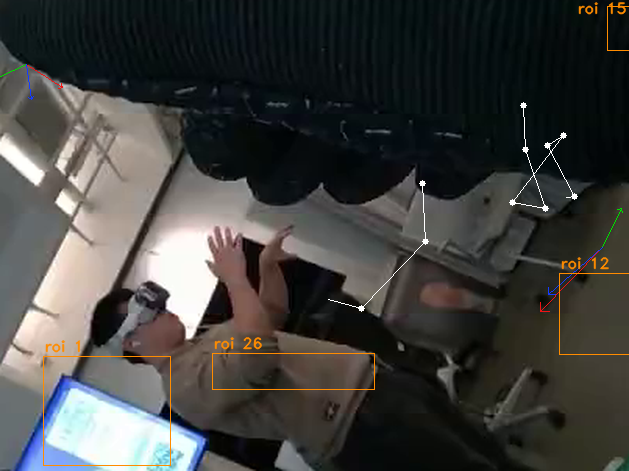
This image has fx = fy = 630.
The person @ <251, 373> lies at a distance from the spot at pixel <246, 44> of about 125.4 cm.
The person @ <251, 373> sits 128.7 cm from the camera.
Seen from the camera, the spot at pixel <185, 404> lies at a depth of 136.0 cm.
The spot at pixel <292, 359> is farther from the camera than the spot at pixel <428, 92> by 132.5 cm.
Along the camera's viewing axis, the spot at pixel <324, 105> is 7.9 cm out.
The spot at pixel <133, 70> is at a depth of 8.6 cm.
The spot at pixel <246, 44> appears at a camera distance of 7.8 cm.
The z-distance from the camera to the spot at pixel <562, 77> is 6.5 cm.
